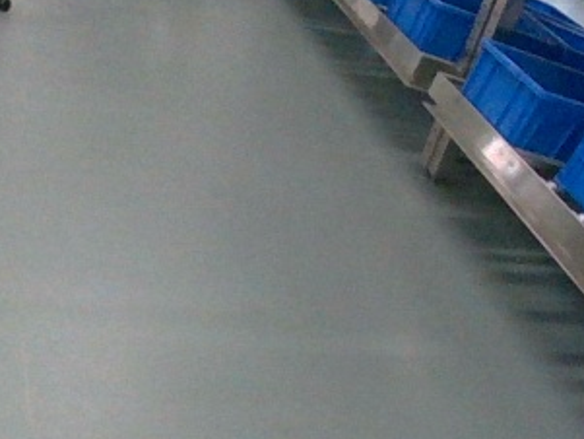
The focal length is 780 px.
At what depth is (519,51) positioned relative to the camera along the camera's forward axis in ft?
7.730

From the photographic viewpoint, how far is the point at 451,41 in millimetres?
2631

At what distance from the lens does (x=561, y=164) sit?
212.5 cm

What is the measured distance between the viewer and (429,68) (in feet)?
8.489

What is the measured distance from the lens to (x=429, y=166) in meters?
2.708
